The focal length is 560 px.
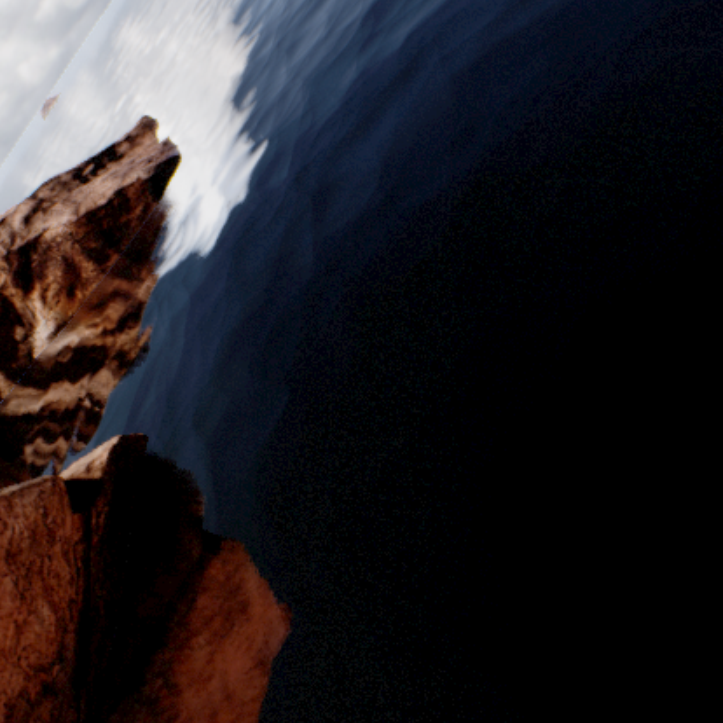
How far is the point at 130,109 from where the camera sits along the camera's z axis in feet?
256

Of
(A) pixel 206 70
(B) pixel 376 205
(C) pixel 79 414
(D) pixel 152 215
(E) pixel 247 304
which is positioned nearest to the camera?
(B) pixel 376 205

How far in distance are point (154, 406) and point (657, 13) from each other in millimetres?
24187

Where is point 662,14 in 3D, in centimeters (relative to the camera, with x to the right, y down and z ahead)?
(836, -970, 1635)

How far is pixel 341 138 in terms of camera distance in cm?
2666

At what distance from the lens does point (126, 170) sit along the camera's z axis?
4664 centimetres

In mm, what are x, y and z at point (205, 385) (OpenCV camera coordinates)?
(-6923, 1039, 24099)

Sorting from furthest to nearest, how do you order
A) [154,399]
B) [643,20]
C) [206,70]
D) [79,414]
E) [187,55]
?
[187,55], [206,70], [79,414], [154,399], [643,20]

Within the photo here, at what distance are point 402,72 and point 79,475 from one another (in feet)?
72.8

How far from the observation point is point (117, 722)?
1724cm

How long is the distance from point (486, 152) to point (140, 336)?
22.6 meters

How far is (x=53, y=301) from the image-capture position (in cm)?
4512

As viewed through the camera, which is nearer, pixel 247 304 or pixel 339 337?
pixel 339 337

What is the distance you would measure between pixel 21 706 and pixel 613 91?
82.4ft

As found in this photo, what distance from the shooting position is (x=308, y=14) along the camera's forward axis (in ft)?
131

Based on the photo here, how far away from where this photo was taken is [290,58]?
1496 inches

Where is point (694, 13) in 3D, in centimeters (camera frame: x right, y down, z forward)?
(878, -926, 1559)

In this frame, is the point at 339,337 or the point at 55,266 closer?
the point at 339,337

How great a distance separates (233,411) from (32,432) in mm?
24607

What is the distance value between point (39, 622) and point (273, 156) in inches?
987

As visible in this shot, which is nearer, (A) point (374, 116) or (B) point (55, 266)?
(A) point (374, 116)

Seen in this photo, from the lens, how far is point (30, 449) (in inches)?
1432

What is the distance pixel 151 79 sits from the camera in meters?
77.5
